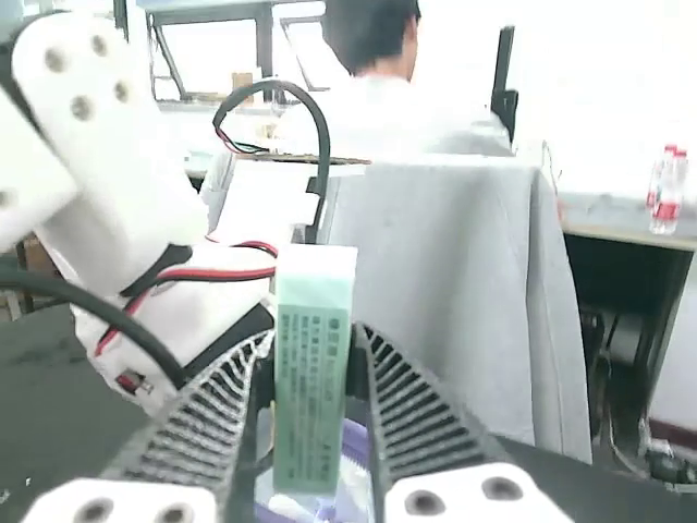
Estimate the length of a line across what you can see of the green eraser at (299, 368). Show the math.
Real size ≈ 1.8 cm
Edge pixels: (274, 367), (346, 372)
Apparent size = √((346 - 274)² + (372 - 367)²) = 72 px
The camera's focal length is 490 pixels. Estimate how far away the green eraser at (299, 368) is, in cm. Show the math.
Distance from the camera = focal length · real size / apparent size = 490 · 1.8 / 72 = 12.2 cm
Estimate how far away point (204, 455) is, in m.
0.087
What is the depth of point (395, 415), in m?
0.097
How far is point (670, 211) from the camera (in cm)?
144.1
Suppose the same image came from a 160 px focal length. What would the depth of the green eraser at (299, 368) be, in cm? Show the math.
Distance from the camera = focal length · real size / apparent size = 160 · 1.8 / 72 = 4.0 cm
